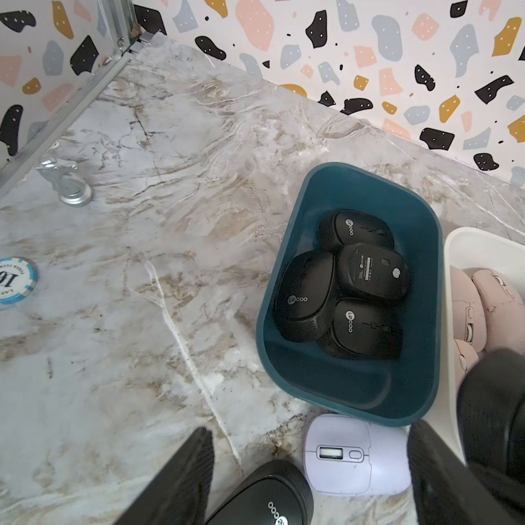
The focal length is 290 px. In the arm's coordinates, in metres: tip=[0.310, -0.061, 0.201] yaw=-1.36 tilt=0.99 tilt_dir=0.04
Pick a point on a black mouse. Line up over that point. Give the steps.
Black mouse: at (268, 500)
Spot straight below the gripper: (249, 441)
Offset right in the picture ≈ 0.015 m
Offset up in the picture ≈ -0.036 m
Picture right, in the arm's axes = (cos(yaw), sin(yaw)) = (cos(-1.36), sin(-1.36)) = (0.209, -0.978)
Picture up, in the arm's axes = (-sin(yaw), cos(yaw)) = (0.978, 0.209)
Move = offset right × picture right + offset up × picture up = 0.015 × (0.209, -0.978) + (-0.036) × (0.978, 0.209) = (-0.032, -0.022) m
Goal = tip + move = (0.310, -0.061) + (-0.032, -0.022) = (0.278, -0.083) m
Length of the move = √((-0.032)² + (-0.022)²) = 0.039 m
Lined up to begin with (within 0.02 m)? 0.039 ≥ 0.02, so no
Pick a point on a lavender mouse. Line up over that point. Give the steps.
Lavender mouse: at (355, 454)
Spot straight below the gripper: (249, 441)
Offset right in the picture ≈ 0.084 m
Offset up in the picture ≈ -0.009 m
Picture right, in the arm's axes = (cos(yaw), sin(yaw)) = (cos(-1.36), sin(-1.36)) = (0.209, -0.978)
Picture up, in the arm's axes = (-sin(yaw), cos(yaw)) = (0.978, 0.209)
Move = offset right × picture right + offset up × picture up = 0.084 × (0.209, -0.978) + (-0.009) × (0.978, 0.209) = (0.009, -0.084) m
Goal = tip + move = (0.310, -0.061) + (0.009, -0.084) = (0.319, -0.145) m
Length of the move = √(0.009² + (-0.084)²) = 0.084 m
Lined up to begin with (within 0.02 m)? 0.084 ≥ 0.02, so no
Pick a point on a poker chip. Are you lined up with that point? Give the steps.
Poker chip: at (7, 279)
Spot straight below the gripper: (249, 441)
Offset right in the picture ≈ -0.223 m
Offset up in the picture ≈ 0.118 m
Picture right, in the arm's axes = (cos(yaw), sin(yaw)) = (cos(-1.36), sin(-1.36)) = (0.209, -0.978)
Picture up, in the arm's axes = (-sin(yaw), cos(yaw)) = (0.978, 0.209)
Move = offset right × picture right + offset up × picture up = -0.223 × (0.209, -0.978) + 0.118 × (0.978, 0.209) = (0.069, 0.243) m
Goal = tip + move = (0.310, -0.061) + (0.069, 0.243) = (0.379, 0.182) m
Length of the move = √(0.069² + 0.243²) = 0.253 m
Lined up (within 0.02 m)? 0.253 ≥ 0.02, so no
